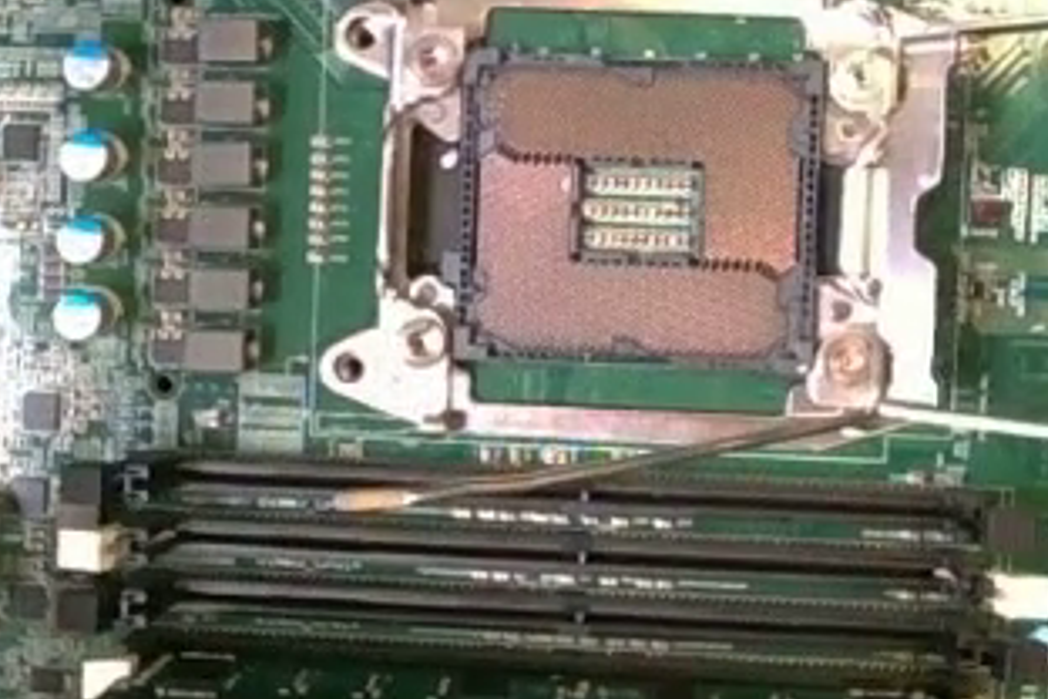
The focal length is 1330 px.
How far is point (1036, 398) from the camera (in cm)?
21.9
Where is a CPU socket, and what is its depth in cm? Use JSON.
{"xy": [609, 206], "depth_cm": 22.1}
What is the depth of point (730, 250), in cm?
21.9
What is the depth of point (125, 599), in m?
0.21
